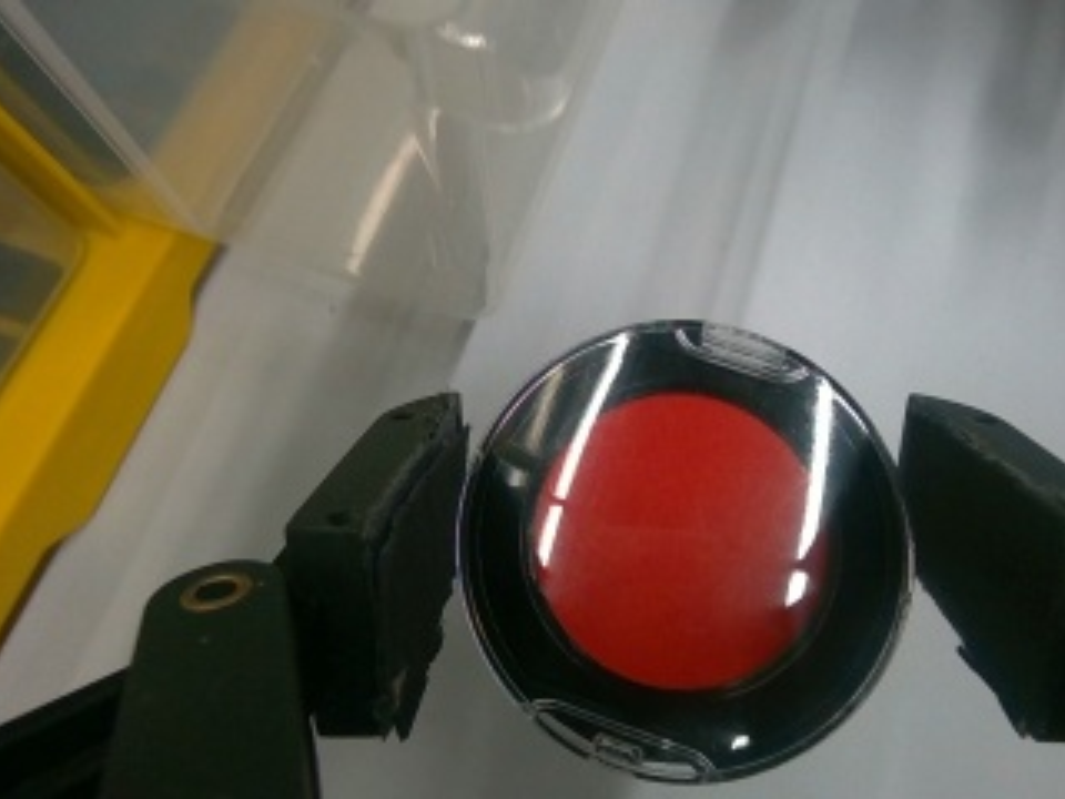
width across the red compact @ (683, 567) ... 2.1 inches.
